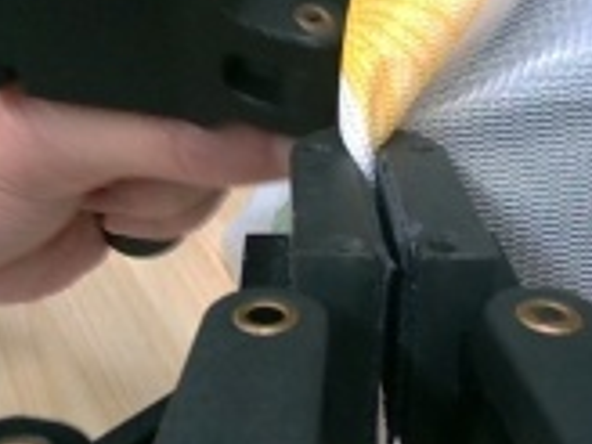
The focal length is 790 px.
which of the spot at pixel <232, 77> and the spot at pixel <373, 377> does the camera see from farther away The spot at pixel <232, 77>, it's more distant.
which of the spot at pixel <406, 330> and the spot at pixel <59, 41> does the camera see from farther away The spot at pixel <59, 41>, it's more distant.
which of the spot at pixel <95, 315> and the spot at pixel <507, 99> does the camera see from farther away The spot at pixel <95, 315>, it's more distant.
What's the range from the camera to the spot at pixel <546, 359>? Around 2.6in.
So how far is the spot at pixel <95, 315> from the spot at pixel <507, 99>? Somewhere around 8.7in.
If I drew a straight line from the spot at pixel <59, 41> to the spot at pixel <406, 330>, how long would it be? roughly 2.9in
